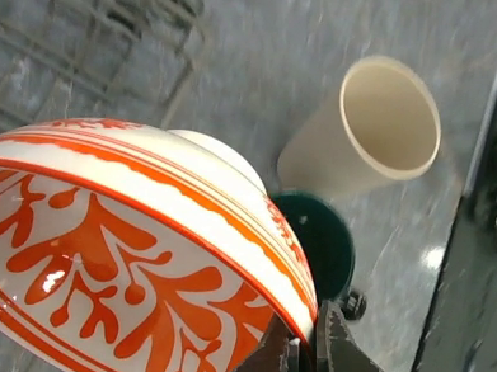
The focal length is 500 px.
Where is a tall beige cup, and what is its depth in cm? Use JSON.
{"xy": [373, 136], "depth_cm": 41.1}
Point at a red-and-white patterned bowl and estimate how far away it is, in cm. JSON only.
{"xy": [115, 245], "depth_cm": 16.9}
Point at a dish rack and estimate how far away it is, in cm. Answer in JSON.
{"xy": [22, 36], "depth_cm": 35.6}
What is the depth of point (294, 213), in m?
0.373
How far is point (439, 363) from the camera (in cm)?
49.1
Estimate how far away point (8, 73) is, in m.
0.347
